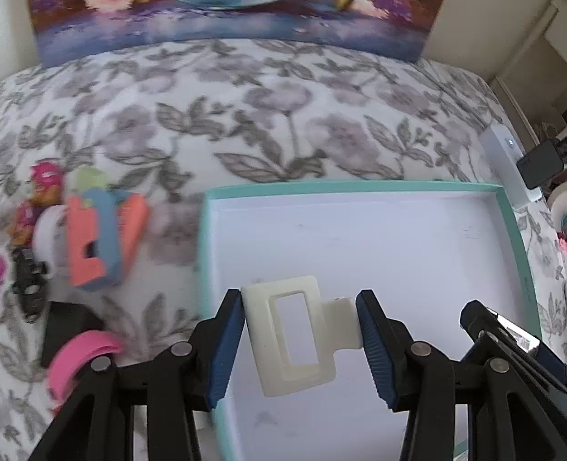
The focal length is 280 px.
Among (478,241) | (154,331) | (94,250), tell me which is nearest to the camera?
(94,250)

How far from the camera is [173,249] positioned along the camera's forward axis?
0.648 ft

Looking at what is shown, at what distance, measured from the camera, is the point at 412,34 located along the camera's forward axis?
0.290m

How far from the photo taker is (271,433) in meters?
0.156

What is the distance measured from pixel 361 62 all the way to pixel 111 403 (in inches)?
15.87

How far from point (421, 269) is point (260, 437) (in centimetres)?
18.3

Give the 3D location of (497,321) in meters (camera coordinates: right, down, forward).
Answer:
(0.122, 0.053, 0.118)

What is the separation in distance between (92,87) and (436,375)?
397mm

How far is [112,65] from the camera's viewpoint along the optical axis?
0.867ft

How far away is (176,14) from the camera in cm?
25.6

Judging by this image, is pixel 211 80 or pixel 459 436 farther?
pixel 211 80

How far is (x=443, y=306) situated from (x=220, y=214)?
0.652 ft

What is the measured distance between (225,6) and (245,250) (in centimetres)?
30.1

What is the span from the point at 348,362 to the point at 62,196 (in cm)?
28.2

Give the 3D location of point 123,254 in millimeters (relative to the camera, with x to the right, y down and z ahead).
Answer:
(-106, 16, 163)

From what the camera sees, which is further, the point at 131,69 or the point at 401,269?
the point at 131,69

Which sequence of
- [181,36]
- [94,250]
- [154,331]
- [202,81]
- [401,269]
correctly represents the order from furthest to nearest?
[181,36], [202,81], [401,269], [154,331], [94,250]

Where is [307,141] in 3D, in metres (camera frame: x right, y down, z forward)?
(0.022, -0.083, 0.248)

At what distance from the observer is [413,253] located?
21.6cm

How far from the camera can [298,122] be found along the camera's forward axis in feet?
0.834

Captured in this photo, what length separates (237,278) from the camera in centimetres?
19.4

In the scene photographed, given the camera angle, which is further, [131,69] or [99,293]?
[131,69]

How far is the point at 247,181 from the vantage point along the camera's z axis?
0.224 meters
